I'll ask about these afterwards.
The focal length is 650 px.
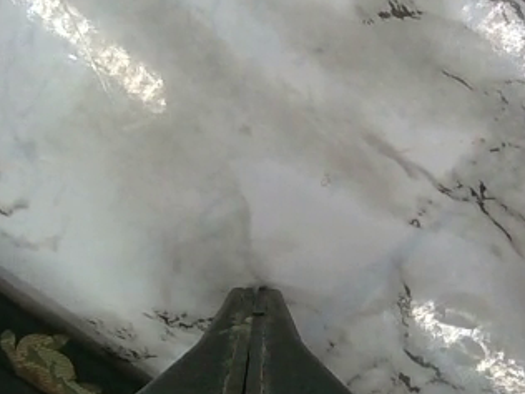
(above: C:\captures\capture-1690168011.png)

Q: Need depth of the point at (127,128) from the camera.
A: 14.2 cm
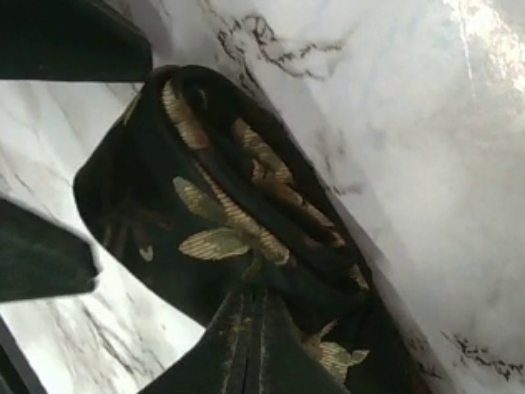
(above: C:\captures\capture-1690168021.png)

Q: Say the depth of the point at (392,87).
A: 13.6 cm
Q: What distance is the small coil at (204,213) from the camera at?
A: 13.8 cm
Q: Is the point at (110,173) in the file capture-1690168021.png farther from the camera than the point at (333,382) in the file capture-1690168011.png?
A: yes
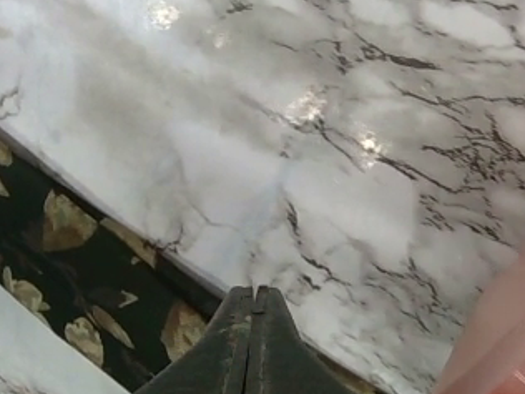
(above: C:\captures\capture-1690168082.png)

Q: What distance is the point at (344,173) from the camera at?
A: 18.9 cm
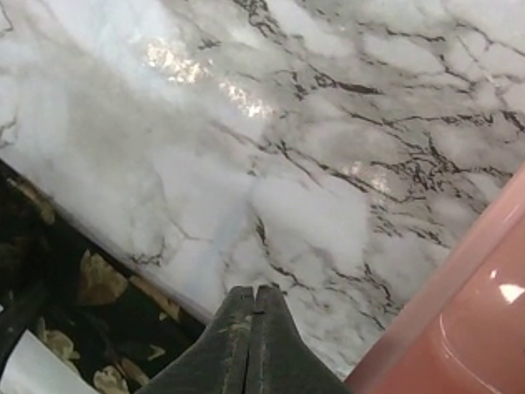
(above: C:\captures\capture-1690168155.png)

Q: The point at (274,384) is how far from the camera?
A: 8.9 cm
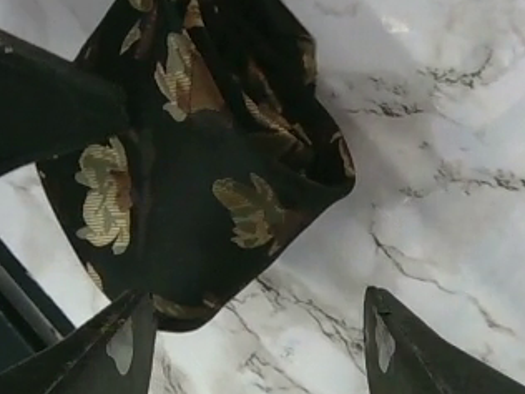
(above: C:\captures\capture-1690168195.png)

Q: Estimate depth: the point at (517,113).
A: 18.3 cm
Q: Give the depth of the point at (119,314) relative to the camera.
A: 12.4 cm
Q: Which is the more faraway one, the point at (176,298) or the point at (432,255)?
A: the point at (432,255)
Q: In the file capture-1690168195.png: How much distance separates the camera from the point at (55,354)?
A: 10.4 cm
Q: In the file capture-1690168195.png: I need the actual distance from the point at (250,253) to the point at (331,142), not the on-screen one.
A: 4.5 cm
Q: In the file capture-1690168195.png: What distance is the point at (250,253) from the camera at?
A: 17.1 cm
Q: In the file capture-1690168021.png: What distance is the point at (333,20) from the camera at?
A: 14.0 cm
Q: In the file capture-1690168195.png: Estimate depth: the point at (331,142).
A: 19.4 cm
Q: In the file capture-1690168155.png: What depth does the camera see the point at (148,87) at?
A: 22.8 cm
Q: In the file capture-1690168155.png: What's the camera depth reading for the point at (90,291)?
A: 24.6 cm
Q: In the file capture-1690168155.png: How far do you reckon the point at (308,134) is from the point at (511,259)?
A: 7.2 cm
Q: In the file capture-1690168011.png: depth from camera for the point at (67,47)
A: 13.8 cm
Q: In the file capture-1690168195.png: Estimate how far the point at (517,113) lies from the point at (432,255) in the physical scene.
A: 5.2 cm
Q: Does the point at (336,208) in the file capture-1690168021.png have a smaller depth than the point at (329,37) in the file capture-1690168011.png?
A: no
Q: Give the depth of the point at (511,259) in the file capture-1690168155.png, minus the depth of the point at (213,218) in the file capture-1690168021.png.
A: 5.1 cm
